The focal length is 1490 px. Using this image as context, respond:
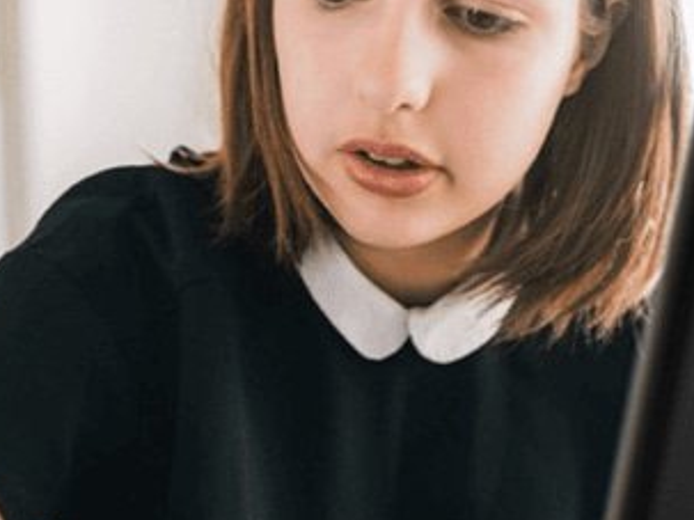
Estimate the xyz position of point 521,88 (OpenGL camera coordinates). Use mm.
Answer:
(110, 108, -953)

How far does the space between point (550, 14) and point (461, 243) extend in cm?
16

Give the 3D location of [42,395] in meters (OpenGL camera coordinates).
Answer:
(-0.16, -0.07, -0.77)

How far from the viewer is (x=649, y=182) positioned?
106cm

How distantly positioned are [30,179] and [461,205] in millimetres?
2391

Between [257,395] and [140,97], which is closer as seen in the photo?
[257,395]

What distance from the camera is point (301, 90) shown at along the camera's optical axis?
0.95 m

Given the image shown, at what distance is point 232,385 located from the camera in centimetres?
88

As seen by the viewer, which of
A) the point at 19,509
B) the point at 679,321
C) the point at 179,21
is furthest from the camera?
the point at 179,21

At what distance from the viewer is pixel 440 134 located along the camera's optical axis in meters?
0.94

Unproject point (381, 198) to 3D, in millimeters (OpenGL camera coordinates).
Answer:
(21, 38, -937)

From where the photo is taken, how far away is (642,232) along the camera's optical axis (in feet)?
3.46

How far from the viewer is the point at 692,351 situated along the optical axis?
29 centimetres

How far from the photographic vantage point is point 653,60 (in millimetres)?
1035

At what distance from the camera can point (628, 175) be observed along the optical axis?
105 cm

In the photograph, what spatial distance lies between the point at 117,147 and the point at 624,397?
8.29 ft

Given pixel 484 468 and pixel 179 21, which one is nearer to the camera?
pixel 484 468

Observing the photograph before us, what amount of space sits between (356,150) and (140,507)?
26 centimetres

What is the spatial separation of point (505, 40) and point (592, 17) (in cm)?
10

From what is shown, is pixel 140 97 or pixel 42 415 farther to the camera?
pixel 140 97

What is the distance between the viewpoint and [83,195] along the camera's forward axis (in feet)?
2.95

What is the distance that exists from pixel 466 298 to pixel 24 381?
0.99ft

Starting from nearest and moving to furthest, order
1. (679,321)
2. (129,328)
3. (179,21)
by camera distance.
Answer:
(679,321)
(129,328)
(179,21)
